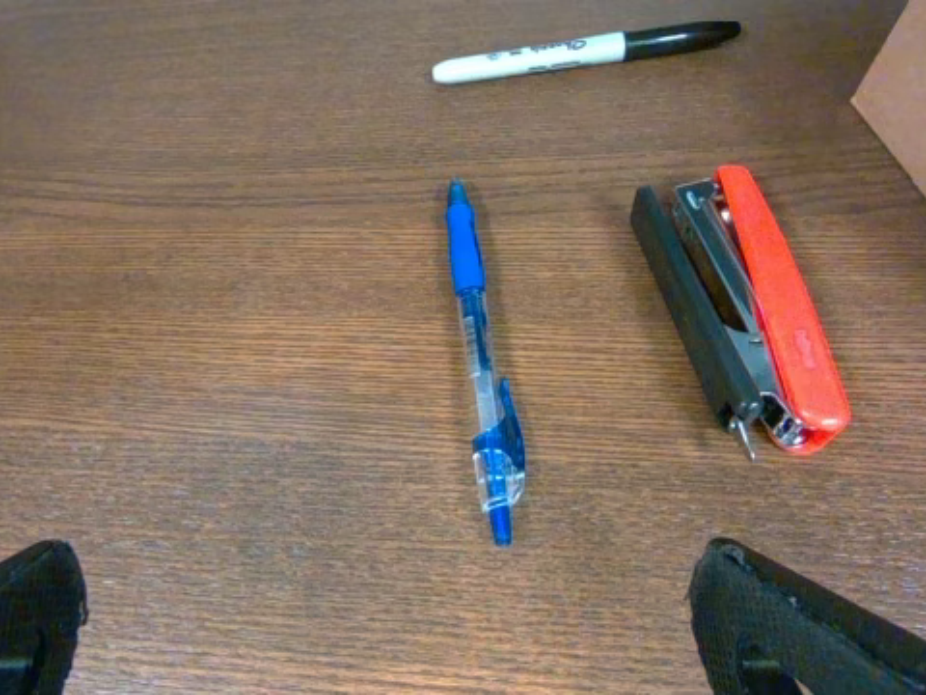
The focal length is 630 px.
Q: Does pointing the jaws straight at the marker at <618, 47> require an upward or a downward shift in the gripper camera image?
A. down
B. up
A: B
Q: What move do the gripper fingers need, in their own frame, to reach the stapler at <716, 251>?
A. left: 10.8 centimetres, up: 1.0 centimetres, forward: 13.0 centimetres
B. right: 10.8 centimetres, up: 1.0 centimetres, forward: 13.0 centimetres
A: B
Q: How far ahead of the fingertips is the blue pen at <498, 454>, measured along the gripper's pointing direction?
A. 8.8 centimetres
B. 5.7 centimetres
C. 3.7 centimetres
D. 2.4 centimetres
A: A
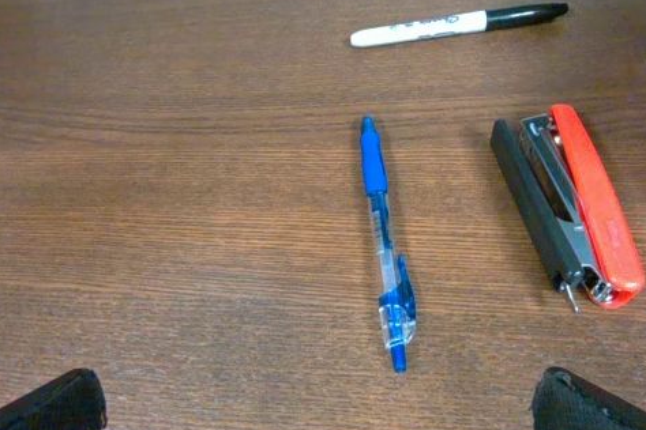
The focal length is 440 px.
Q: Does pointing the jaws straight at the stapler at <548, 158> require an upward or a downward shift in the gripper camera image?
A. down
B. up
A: B
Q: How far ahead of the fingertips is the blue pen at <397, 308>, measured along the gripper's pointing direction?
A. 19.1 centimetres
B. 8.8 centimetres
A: B
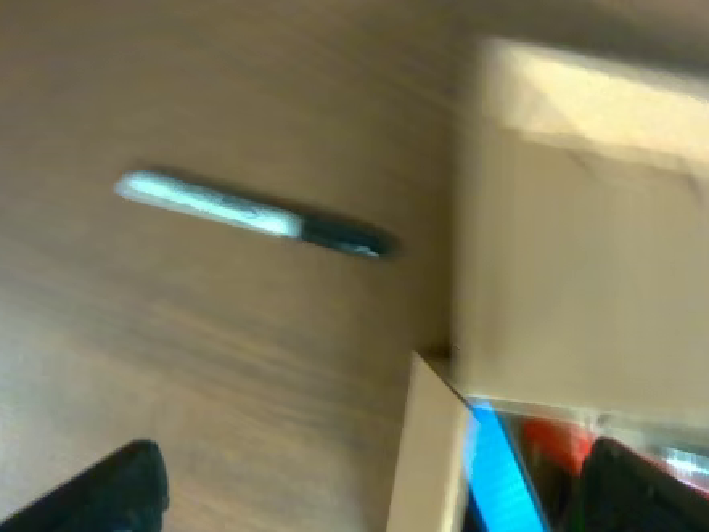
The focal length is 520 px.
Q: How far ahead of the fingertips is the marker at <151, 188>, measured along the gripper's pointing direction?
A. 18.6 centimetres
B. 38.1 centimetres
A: A
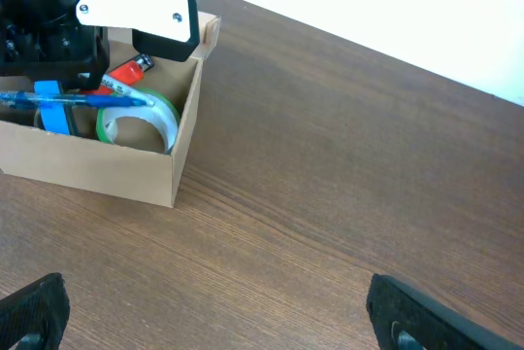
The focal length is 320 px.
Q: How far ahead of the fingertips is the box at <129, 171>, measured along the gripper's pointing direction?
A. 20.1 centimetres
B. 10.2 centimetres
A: A
